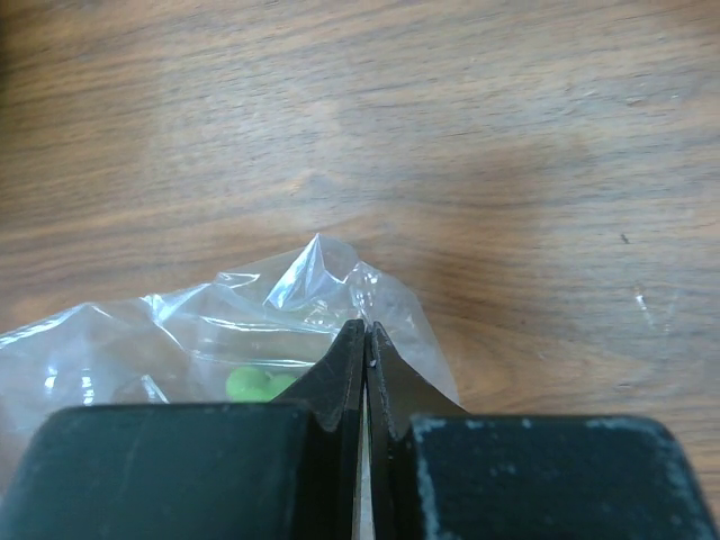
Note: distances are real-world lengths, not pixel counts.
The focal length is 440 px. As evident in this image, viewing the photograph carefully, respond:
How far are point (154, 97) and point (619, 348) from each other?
22.1 cm

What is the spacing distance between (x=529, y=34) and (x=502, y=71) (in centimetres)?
1.4

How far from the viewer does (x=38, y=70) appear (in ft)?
0.690

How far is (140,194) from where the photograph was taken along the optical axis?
0.697 feet

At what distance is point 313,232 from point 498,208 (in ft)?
0.253

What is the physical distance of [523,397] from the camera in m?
0.184

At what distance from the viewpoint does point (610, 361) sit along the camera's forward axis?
6.67 inches

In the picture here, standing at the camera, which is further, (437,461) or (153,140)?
(153,140)

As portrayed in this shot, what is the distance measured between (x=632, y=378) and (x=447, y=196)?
0.100 meters

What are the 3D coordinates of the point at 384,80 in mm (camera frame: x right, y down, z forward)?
(6, -74, 166)

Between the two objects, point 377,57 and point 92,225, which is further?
point 92,225

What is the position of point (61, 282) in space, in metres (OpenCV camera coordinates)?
(-0.171, 0.003, 0.244)

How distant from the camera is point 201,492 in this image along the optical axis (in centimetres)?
3.0

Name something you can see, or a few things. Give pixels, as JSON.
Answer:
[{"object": "film", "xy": [214, 321]}]

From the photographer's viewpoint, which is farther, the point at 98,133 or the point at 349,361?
the point at 98,133

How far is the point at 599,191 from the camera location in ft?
0.509

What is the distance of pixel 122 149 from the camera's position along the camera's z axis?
209 mm

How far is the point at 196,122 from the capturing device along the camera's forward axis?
19.3 cm
